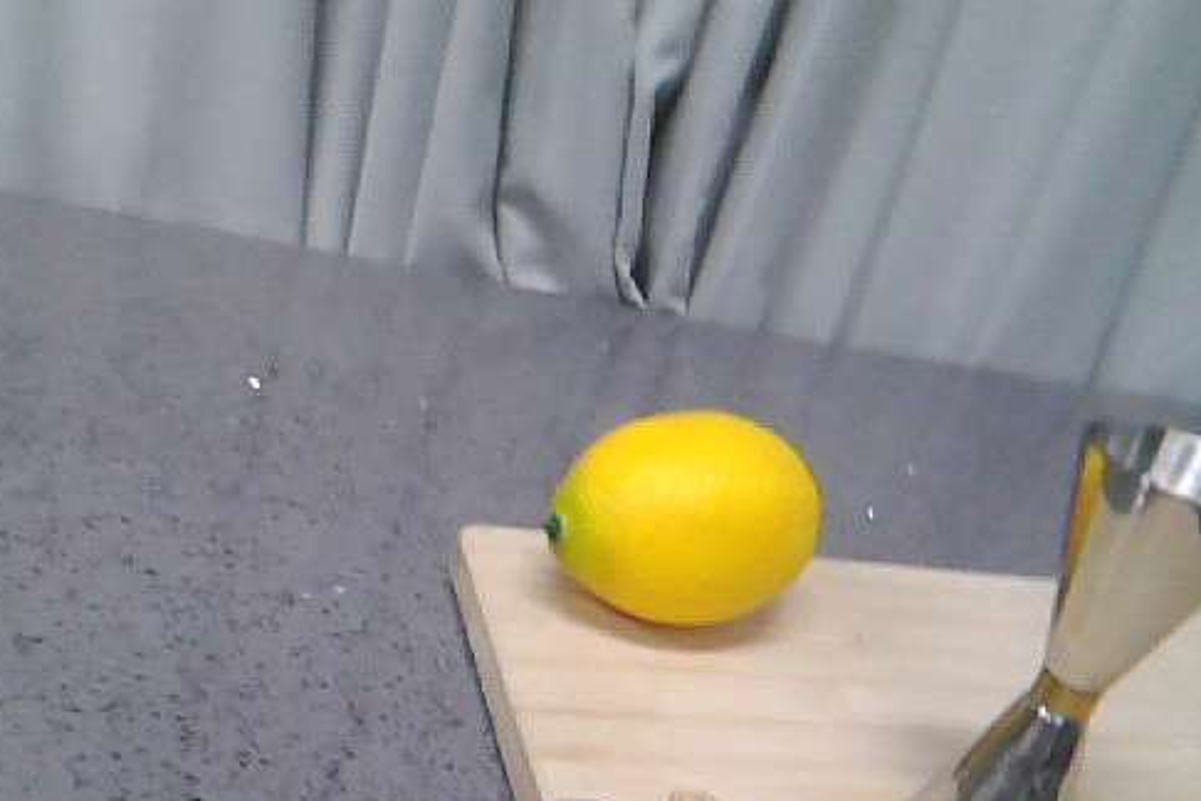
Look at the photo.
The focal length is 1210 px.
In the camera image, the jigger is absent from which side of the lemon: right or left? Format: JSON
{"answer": "left"}

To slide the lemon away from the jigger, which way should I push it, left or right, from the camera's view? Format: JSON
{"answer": "left"}

